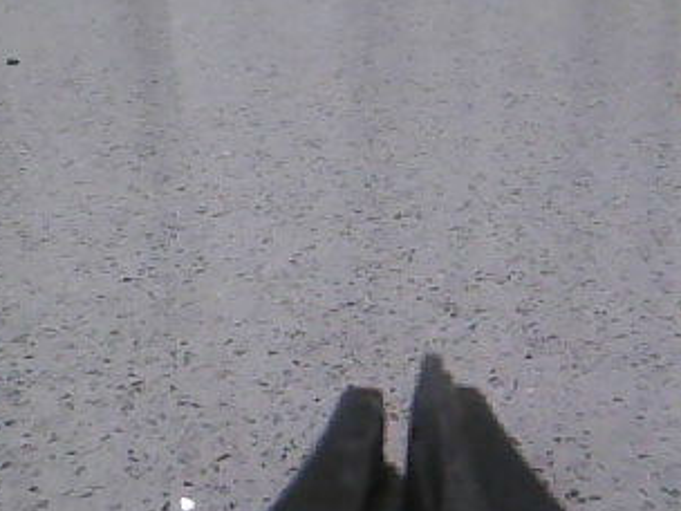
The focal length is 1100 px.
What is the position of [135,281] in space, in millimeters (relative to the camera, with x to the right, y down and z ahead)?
(-59, 7, 323)

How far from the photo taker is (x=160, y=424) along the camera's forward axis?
26.0 cm

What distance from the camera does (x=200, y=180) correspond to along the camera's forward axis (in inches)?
15.35

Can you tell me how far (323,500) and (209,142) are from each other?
1.113 ft

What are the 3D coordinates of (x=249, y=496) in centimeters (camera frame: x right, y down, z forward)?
(-1.9, 5.0, 23.5)

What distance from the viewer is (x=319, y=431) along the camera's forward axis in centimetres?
25.4

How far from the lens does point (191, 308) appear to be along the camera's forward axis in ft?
1.013

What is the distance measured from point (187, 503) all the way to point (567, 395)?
93 millimetres

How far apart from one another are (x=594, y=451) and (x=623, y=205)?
13.7 centimetres

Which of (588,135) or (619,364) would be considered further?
(588,135)

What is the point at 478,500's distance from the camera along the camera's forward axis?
91mm

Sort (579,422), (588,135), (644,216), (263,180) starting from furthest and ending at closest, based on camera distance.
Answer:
(588,135), (263,180), (644,216), (579,422)

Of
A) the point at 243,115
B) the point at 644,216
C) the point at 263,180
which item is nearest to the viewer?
the point at 644,216

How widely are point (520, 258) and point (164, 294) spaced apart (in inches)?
4.13

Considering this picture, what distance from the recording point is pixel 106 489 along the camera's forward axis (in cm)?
24.0

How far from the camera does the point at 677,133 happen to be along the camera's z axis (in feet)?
1.369

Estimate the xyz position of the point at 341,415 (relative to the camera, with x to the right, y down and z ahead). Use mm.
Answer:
(0, 17, 115)

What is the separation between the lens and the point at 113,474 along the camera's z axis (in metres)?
0.245

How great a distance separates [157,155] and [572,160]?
0.503 ft

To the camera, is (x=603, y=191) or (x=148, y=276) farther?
(x=603, y=191)

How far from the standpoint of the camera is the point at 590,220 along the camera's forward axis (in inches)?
13.77

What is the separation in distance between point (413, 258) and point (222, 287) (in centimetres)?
5.7

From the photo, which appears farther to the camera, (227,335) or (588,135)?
(588,135)
